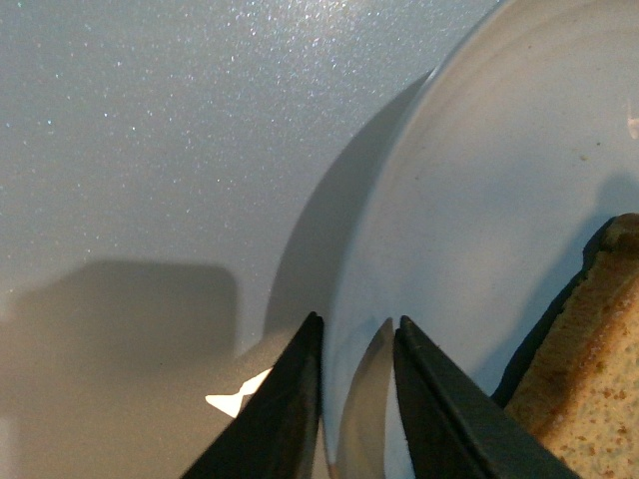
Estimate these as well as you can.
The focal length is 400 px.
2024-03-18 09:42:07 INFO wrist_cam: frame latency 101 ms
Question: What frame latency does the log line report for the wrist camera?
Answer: 101 ms

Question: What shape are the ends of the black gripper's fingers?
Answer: They taper to narrow tips.

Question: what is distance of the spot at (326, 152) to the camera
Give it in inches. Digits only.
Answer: 3.8

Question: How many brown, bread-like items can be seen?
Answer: There is one brown, bread-like item in view.

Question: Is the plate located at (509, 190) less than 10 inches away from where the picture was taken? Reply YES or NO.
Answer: YES

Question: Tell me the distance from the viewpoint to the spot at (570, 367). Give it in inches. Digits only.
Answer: 3.9

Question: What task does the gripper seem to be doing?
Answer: Gripping a plate by its rim

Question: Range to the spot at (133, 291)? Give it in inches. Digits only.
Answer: 3.6

